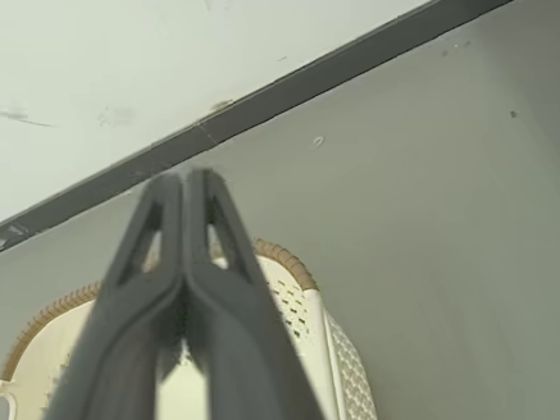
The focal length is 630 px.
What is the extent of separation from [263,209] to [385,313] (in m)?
0.16

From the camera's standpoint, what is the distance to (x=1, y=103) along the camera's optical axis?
617 millimetres

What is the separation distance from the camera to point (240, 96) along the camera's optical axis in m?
0.67

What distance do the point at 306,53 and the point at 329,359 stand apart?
0.35 m

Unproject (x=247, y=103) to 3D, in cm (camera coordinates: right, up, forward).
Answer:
(-3.2, 11.3, 67.7)

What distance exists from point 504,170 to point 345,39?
189 mm

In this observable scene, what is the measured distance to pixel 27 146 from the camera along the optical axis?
26.61 inches

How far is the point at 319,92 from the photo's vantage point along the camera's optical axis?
679mm

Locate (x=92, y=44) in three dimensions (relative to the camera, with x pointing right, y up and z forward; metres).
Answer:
(-0.172, 0.156, 0.577)

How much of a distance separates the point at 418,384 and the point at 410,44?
32.1cm

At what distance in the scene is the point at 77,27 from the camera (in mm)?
558

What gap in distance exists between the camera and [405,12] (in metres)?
0.62

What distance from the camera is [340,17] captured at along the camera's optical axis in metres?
0.61

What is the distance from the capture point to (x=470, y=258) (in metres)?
0.54

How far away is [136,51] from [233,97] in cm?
12.0

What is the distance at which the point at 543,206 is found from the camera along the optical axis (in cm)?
52.9

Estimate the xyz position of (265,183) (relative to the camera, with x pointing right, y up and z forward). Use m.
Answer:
(-0.014, 0.027, 0.660)

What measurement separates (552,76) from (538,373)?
248mm

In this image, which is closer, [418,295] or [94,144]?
[418,295]
